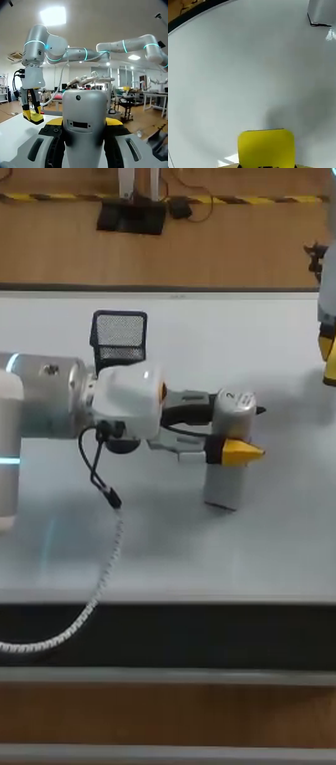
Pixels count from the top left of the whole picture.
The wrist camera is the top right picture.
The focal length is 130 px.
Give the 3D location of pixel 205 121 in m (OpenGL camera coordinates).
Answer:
(-0.077, -0.058, -0.198)

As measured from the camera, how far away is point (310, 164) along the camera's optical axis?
0.492 ft

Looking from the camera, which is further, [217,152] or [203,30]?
[203,30]

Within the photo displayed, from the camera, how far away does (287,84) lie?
0.19 m

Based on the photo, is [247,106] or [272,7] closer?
[247,106]

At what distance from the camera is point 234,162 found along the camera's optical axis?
171mm

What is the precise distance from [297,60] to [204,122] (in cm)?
18.1

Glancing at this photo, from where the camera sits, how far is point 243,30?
240 mm

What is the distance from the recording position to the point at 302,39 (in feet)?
0.70

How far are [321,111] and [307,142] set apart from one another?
0.05 meters

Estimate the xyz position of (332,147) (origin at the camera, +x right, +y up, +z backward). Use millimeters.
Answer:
(120, -91, -151)

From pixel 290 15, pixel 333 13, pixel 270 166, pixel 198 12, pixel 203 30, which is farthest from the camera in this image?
pixel 198 12

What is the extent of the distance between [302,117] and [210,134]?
0.14 meters

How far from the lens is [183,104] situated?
216mm

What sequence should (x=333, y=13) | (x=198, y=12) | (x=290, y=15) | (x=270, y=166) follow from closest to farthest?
1. (x=270, y=166)
2. (x=333, y=13)
3. (x=290, y=15)
4. (x=198, y=12)

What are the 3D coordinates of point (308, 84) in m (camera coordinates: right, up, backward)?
(0.085, 0.001, -0.187)

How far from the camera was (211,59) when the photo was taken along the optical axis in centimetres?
23.2

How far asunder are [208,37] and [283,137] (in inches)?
9.39

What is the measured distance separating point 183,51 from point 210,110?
152 millimetres

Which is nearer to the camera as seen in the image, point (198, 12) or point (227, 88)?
point (227, 88)

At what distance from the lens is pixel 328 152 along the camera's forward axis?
15.0 cm

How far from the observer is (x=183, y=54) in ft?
0.83

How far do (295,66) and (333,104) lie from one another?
84mm
